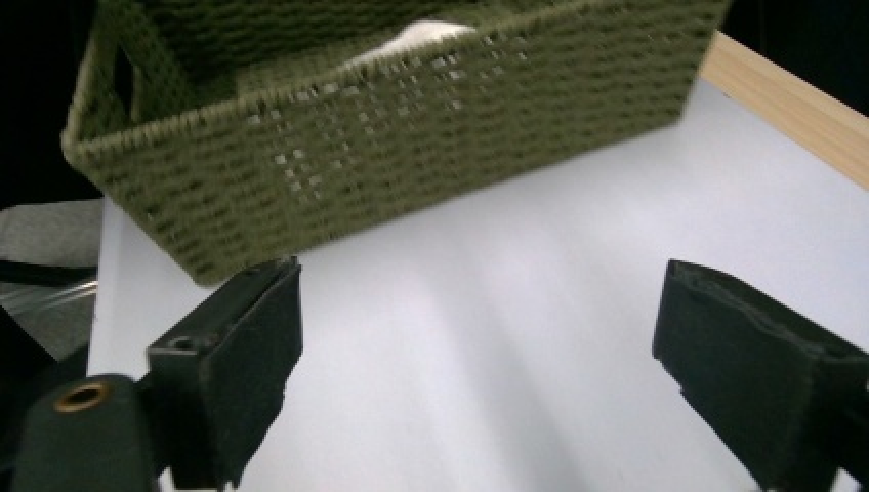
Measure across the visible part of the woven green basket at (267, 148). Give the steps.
Real size ≈ 33.7 cm
Edge pixels: (62, 141), (615, 141)
Size in pixels = 615 − 62 = 553 px
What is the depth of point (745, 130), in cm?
33.8
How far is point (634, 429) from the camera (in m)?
0.220
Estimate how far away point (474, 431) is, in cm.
22.8
